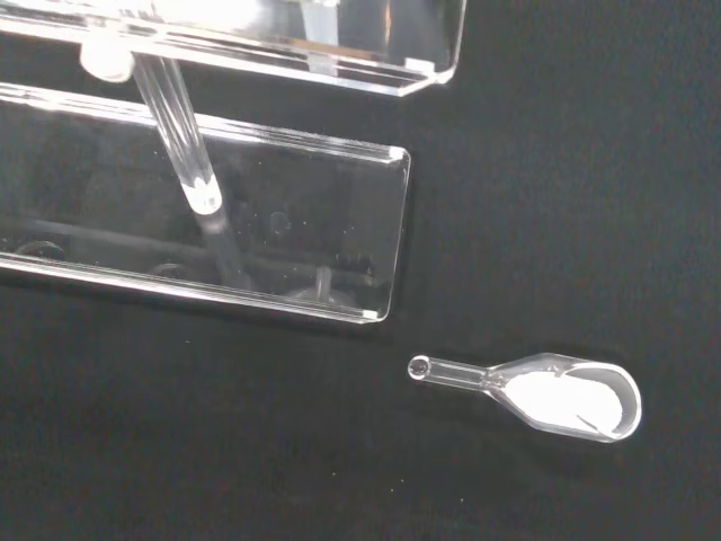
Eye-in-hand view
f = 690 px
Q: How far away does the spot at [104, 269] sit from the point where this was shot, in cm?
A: 34 cm, roughly.
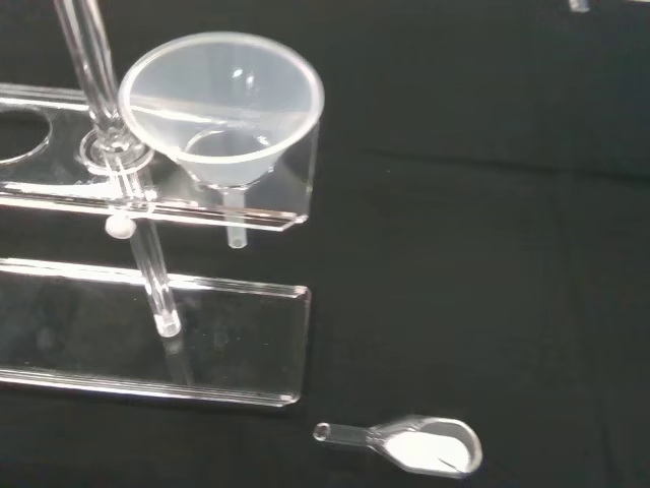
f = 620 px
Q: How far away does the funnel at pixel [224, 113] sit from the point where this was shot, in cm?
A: 32 cm, roughly.
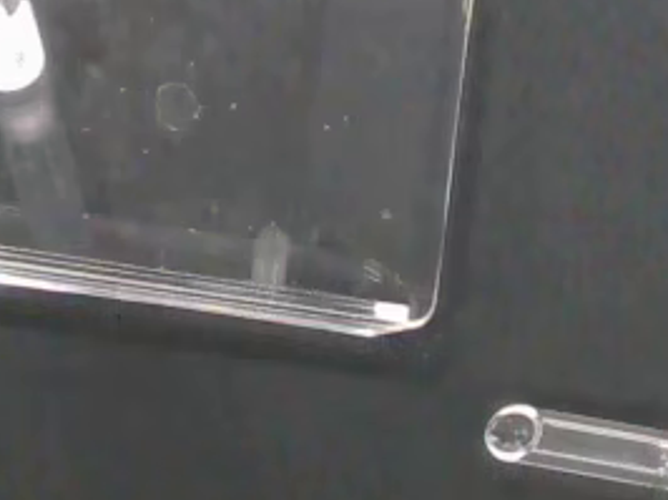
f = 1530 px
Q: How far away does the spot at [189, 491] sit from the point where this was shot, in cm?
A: 31 cm, roughly.
